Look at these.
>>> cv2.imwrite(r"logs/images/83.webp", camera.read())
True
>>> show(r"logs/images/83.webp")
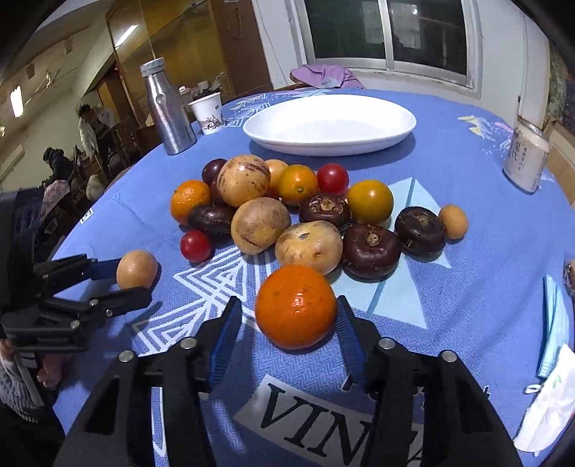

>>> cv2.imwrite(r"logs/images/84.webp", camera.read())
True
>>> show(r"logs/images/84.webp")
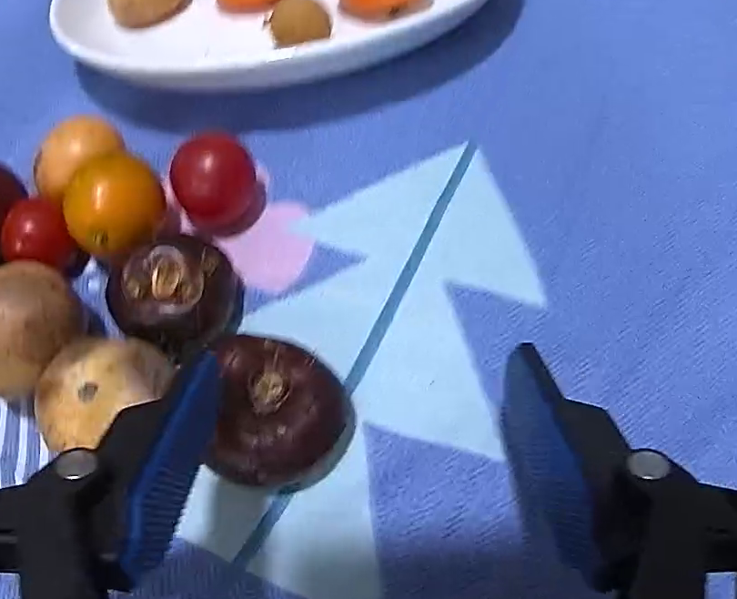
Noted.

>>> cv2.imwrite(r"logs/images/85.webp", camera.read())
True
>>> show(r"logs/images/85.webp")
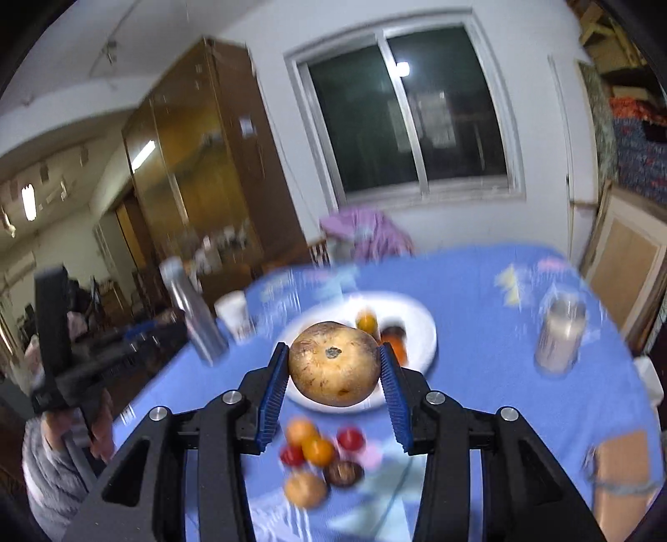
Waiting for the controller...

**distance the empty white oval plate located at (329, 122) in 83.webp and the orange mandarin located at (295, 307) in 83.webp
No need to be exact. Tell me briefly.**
About 33cm apart.

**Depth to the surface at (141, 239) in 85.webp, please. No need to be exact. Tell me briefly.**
Roughly 316cm from the viewpoint.

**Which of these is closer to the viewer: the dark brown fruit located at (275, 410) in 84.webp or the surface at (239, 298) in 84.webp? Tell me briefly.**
Should be the dark brown fruit located at (275, 410) in 84.webp.

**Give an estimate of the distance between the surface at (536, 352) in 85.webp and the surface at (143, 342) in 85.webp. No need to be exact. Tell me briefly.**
approx 45cm

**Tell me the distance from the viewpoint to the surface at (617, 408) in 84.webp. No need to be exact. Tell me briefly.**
Its depth is about 15cm.

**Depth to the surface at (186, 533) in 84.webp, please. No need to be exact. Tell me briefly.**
Close to 14cm.

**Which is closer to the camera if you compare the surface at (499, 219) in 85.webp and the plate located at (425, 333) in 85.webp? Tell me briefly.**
Closer: the plate located at (425, 333) in 85.webp

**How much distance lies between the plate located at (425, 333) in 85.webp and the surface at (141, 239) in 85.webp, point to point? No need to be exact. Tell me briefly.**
I get 429cm.

